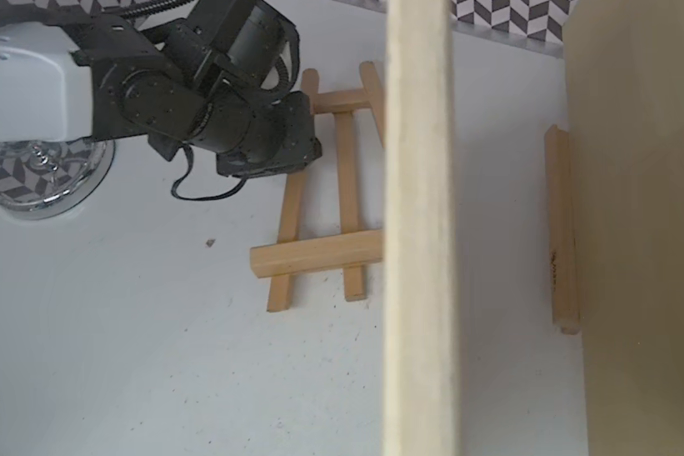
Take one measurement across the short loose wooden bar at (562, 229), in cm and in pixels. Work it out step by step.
Actual size ≈ 20.7 cm
Edges: (558, 126), (567, 334)
Size in pixels = √((567 - 558)² + (334 - 126)²) = 208 px
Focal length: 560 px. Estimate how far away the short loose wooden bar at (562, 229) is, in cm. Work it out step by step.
Distance from the camera = focal length × actual size / size in pixels = 560 × 20.7 / 208 = 55.7 cm
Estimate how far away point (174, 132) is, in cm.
42.0
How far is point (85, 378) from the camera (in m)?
0.540
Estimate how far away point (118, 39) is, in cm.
38.3
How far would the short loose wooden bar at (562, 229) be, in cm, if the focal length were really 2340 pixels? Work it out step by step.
Distance from the camera = focal length × actual size / size in pixels = 2340 × 20.7 / 208 = 232.9 cm
